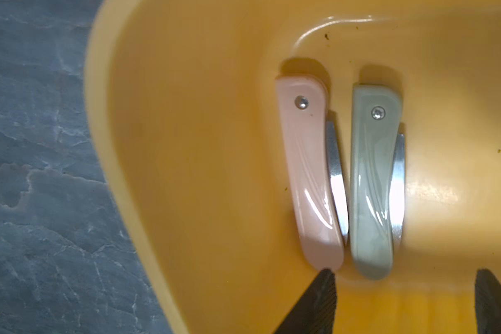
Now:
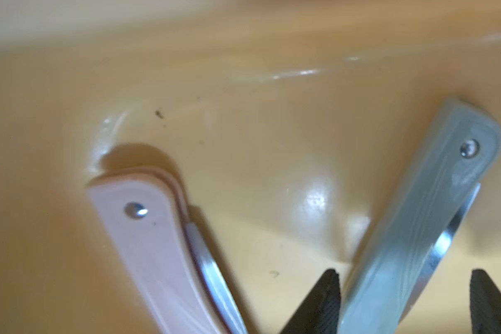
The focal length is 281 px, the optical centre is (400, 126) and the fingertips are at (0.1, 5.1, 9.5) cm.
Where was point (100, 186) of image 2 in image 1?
[284, 80]
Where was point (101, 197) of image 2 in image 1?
[283, 88]
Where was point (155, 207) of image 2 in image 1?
[314, 103]
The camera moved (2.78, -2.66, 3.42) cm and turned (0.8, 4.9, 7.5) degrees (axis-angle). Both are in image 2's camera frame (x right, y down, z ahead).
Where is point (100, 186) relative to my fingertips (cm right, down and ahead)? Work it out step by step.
Same point in image 1: (284, 80)
Lens distortion: small
Corrected for the turn = (284, 80) rotated by (-0.8, -4.9, -7.5) degrees = (250, 100)
Disparity in x = 250 - 100 = 150 px
Pixels from centre = 250 - 400 = -150 px
Depth = (focal length × move right - pixels from centre × move ahead) / disparity = (281 × 2.78 - (-150) × 3.42) / 150 = (781.18 - (-513)) / 150 = 1294.18 / 150 = 8.6 cm
Right of the camera = (x - centre x) × depth / focal length = (100 - 400) × 8.6 / 281 = -9.2 cm
Down from the camera = (y - centre y) × depth / focal length = (186 - 126) × 8.6 / 281 = 1.8 cm
From the fingertips = (right, down, depth) - fingertips = (-9.2, 1.8, 8.6) - (0.1, 5.1, 9.5) = (-9.3, -3.3, -0.9) cm
Between the fingers? no
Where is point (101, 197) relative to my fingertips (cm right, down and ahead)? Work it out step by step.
Same point in image 1: (283, 88)
Lens distortion: small
Corrected for the turn = (283, 88) rotated by (-0.8, -4.9, -7.5) degrees = (250, 108)
Disparity in x = 250 - 101 = 149 px
Pixels from centre = 250 - 400 = -150 px
Depth = (focal length × move right - pixels from centre × move ahead) / disparity = (281 × 2.78 - (-150) × 3.42) / 149 = (781.18 - (-513)) / 149 = 1294.18 / 149 = 8.7 cm
Right of the camera = (x - centre x) × depth / focal length = (101 - 400) × 8.7 / 281 = -9.3 cm
Down from the camera = (y - centre y) × depth / focal length = (197 - 126) × 8.7 / 281 = 2.2 cm
From the fingertips = (right, down, depth) - fingertips = (-9.3, 2.2, 8.7) - (0.1, 5.1, 9.5) = (-9.4, -2.9, -0.8) cm
Between the fingers? no
